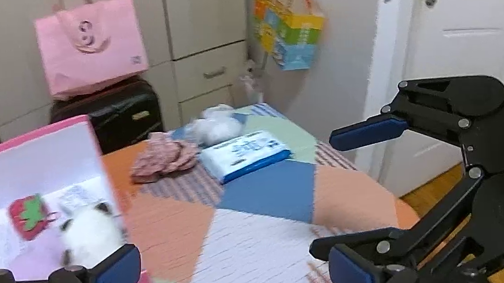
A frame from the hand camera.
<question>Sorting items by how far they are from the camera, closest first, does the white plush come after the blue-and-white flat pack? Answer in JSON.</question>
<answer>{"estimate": "no"}</answer>
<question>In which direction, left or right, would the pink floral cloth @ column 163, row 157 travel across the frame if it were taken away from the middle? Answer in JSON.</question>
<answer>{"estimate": "left"}</answer>
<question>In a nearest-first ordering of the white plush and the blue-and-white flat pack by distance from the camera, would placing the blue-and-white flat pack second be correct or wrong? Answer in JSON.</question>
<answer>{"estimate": "correct"}</answer>
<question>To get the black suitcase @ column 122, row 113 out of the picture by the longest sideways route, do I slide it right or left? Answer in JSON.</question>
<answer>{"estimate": "right"}</answer>
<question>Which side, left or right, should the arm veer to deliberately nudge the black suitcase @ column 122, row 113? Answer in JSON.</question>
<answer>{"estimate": "left"}</answer>
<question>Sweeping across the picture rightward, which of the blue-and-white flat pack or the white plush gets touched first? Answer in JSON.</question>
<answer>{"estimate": "the white plush"}</answer>
